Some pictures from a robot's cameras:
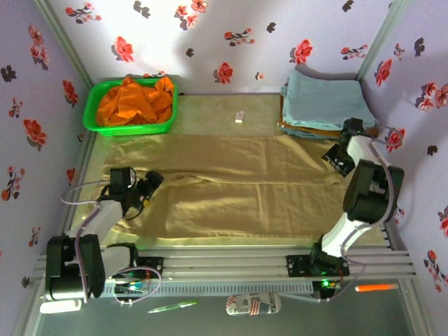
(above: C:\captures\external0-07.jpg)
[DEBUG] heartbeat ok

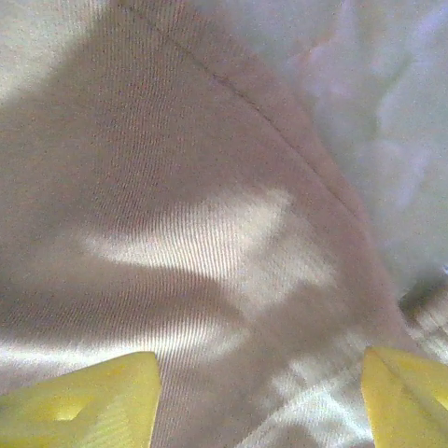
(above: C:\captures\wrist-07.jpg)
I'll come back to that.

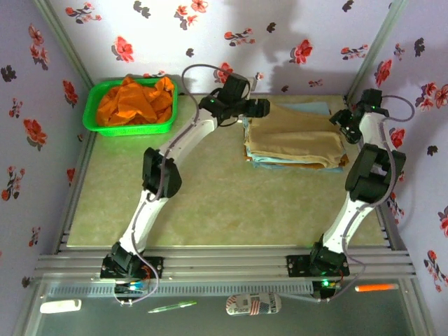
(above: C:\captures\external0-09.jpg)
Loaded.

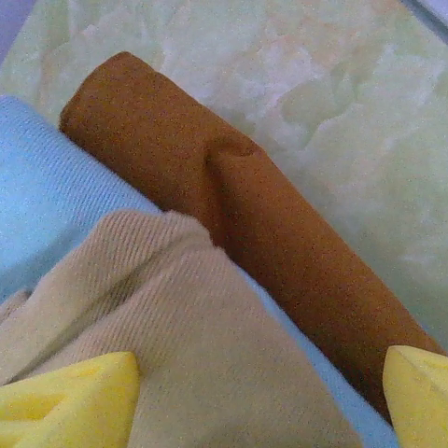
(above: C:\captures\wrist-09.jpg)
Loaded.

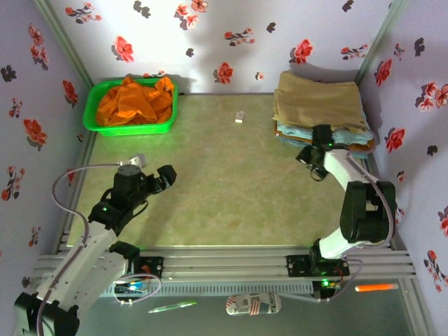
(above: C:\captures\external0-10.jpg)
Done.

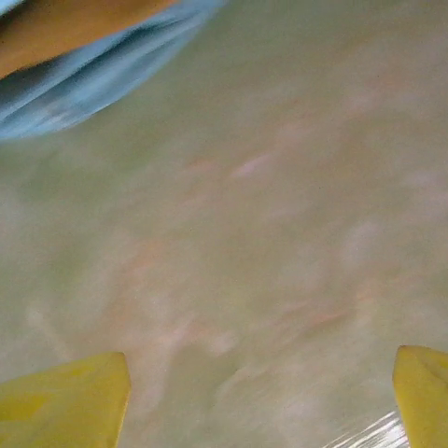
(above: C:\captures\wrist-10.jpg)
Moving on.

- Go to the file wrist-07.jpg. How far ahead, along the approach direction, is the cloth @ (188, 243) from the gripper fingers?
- 0.047 m
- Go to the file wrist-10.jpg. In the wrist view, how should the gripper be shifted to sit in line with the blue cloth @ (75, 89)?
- 0.074 m left; 0.060 m up
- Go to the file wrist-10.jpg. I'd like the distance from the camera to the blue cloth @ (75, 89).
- 0.146 m
